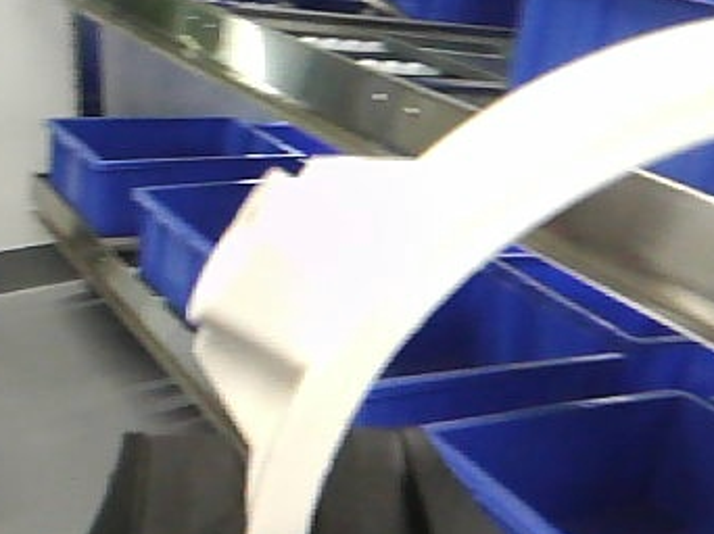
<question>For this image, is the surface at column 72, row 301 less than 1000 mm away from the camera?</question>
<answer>no</answer>
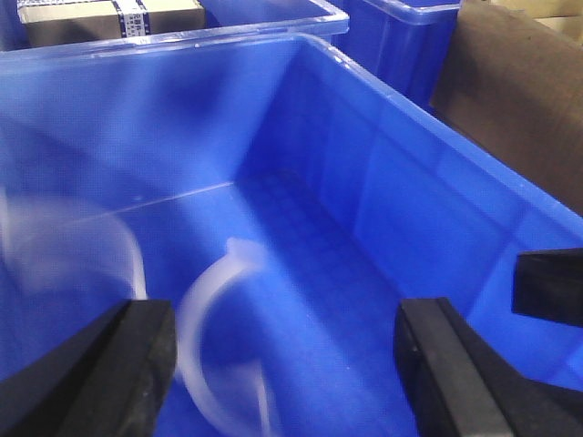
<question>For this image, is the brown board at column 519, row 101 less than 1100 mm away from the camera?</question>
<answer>yes</answer>
